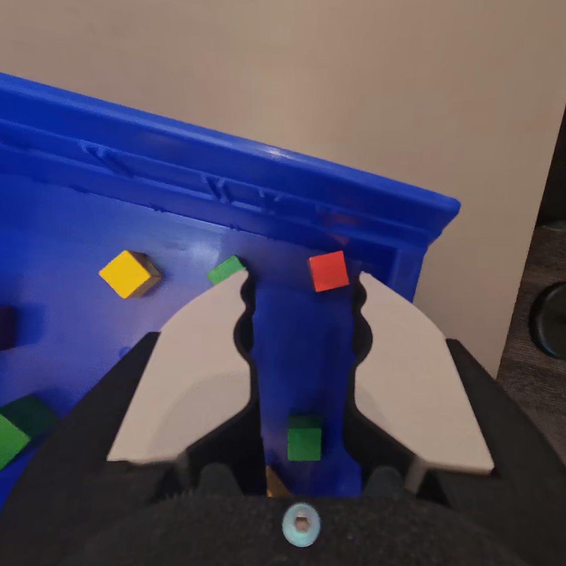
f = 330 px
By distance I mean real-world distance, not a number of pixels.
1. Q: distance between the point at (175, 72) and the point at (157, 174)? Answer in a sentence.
They're about 4.1 inches apart.
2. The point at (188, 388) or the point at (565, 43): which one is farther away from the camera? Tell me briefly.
Probably the point at (565, 43).
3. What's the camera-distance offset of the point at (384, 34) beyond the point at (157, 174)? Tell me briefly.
Just about 2.5 inches.
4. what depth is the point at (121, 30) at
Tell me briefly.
Estimated at 8.3 inches.
